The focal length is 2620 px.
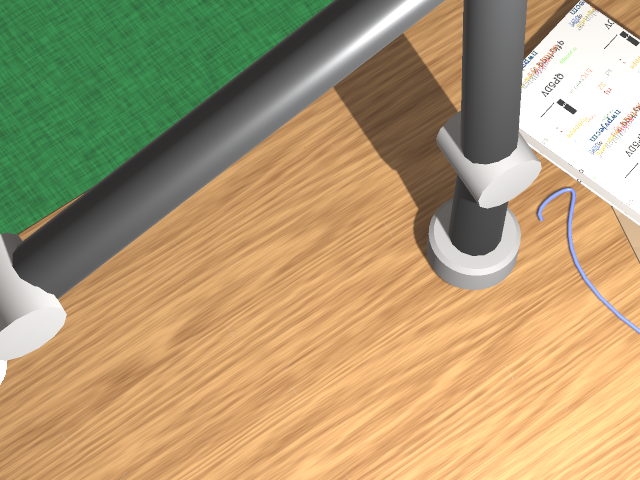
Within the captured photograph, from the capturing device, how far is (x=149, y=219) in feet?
5.694

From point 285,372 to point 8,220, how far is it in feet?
3.459

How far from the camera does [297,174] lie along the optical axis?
223.0 centimetres

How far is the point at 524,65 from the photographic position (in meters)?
2.261

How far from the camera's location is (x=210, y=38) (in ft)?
10.686

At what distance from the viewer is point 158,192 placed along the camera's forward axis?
172.6 centimetres

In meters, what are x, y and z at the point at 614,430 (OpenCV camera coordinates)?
(0.240, 0.155, 2.129)

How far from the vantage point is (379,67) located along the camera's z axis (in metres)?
2.281

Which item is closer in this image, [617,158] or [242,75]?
[242,75]

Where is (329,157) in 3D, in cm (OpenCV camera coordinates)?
(0.8, -7.1, 223.8)

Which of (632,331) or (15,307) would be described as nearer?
(15,307)

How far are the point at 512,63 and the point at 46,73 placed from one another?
1.429 meters

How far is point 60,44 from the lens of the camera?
324.7 centimetres

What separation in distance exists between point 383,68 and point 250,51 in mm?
983

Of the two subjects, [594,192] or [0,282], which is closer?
[0,282]

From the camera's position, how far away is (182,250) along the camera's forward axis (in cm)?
219.4

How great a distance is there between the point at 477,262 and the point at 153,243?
27.3 cm

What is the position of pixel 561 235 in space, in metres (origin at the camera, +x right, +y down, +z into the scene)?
(0.204, -0.004, 2.210)

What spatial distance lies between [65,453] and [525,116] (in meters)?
0.489

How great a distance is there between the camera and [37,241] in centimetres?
173.5

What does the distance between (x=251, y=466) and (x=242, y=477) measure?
12 mm
